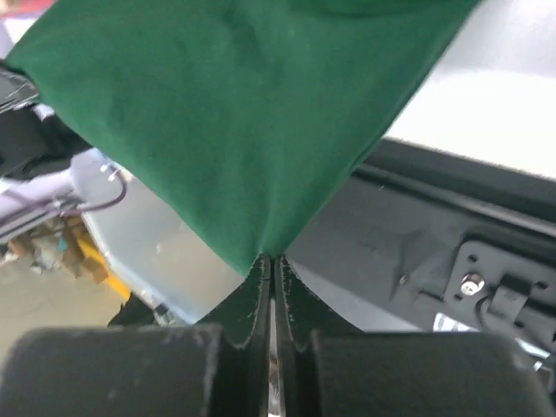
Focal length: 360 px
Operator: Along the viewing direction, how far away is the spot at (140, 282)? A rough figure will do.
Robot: 32 inches
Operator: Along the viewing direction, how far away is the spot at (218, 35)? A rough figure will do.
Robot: 8 inches
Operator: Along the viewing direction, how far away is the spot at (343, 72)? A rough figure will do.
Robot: 7 inches
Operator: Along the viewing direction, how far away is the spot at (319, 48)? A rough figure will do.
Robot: 7 inches
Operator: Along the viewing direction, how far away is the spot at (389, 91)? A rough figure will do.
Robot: 6 inches
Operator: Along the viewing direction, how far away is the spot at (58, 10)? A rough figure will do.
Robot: 8 inches
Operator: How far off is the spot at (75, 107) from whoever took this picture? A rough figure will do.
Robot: 8 inches
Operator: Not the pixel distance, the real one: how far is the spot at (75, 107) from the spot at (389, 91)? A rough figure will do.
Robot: 7 inches
